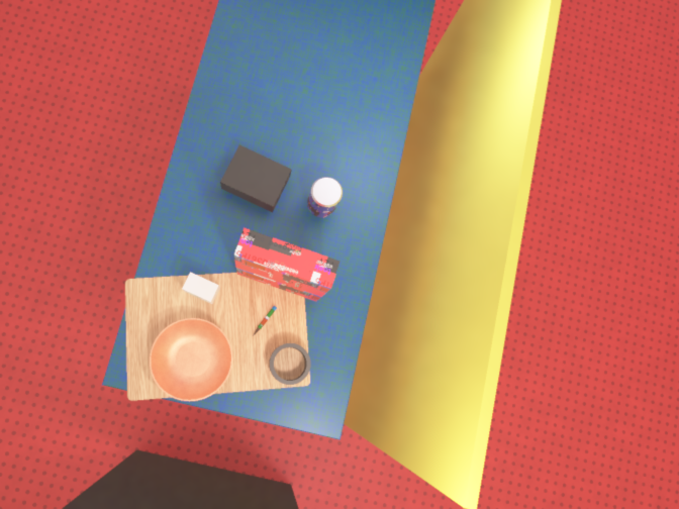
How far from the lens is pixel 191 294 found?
4.467 ft

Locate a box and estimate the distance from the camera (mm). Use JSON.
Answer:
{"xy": [256, 178], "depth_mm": 1392}

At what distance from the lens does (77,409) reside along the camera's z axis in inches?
83.16

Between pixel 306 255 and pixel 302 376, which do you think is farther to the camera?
pixel 302 376

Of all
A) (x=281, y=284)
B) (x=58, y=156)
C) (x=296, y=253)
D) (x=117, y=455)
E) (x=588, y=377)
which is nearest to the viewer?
(x=296, y=253)

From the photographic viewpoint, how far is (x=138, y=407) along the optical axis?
84.47 inches

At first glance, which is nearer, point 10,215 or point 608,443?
point 10,215

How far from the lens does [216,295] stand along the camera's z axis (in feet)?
4.539

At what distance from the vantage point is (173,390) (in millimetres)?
1302

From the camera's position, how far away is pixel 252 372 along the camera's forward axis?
4.480ft

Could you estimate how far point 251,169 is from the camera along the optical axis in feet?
4.574

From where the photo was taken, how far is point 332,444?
7.307 ft

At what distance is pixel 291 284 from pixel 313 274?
0.439 feet

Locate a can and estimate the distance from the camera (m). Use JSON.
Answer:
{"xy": [324, 196], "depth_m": 1.355}

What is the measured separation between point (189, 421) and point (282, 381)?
1.002 m

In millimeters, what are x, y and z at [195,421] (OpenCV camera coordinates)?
(-543, 628, 2167)

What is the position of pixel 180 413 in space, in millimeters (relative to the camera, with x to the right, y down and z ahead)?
(-599, 597, 2164)

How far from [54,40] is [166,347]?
1677mm

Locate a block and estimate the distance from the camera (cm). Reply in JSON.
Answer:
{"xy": [201, 288], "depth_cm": 132.3}

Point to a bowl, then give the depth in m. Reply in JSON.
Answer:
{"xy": [191, 360], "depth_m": 1.346}

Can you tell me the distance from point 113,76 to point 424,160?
1371 millimetres
